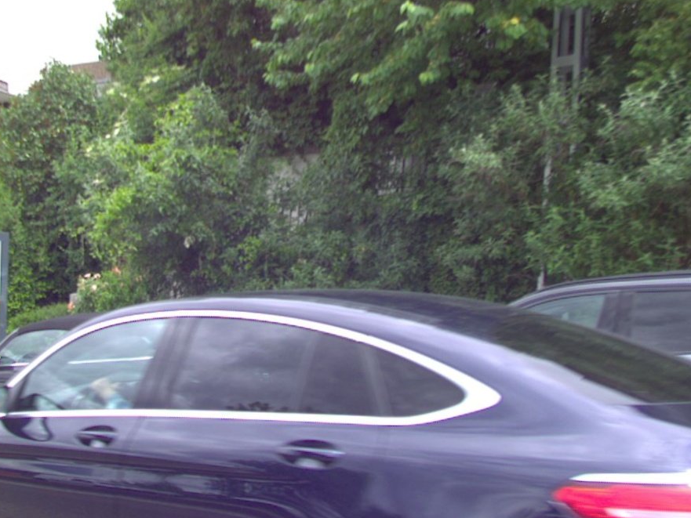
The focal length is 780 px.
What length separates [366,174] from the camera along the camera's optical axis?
11.2 metres

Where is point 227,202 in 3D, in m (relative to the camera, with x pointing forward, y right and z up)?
(9.99, -1.53, 0.71)

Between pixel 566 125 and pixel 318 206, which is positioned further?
pixel 318 206

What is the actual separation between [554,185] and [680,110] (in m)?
1.66

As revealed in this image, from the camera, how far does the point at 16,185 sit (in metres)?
15.8

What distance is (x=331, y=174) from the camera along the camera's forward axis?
38.0 feet

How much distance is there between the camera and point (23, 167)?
1518 cm

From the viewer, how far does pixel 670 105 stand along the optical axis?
7318 mm

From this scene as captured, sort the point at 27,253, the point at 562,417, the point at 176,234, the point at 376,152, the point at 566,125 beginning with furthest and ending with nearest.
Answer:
the point at 27,253
the point at 376,152
the point at 176,234
the point at 566,125
the point at 562,417

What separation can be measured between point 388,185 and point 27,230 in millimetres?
7965

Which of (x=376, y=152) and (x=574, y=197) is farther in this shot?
(x=376, y=152)

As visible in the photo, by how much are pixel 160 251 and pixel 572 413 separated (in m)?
7.17

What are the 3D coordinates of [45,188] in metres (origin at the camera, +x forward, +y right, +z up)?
(14.67, -5.86, 1.38)

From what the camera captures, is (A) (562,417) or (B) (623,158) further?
(B) (623,158)

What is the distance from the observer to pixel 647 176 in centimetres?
721

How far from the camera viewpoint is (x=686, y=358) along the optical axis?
2.06 m

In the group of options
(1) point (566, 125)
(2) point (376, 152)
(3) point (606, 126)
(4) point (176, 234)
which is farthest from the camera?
(2) point (376, 152)

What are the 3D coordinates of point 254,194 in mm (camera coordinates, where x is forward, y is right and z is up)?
(9973, -1172, 795)

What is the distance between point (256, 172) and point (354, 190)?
127 centimetres

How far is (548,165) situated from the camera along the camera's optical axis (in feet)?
30.4

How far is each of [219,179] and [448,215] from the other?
10.0ft

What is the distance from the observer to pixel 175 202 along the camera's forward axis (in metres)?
9.32

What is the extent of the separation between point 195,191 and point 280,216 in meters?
1.19
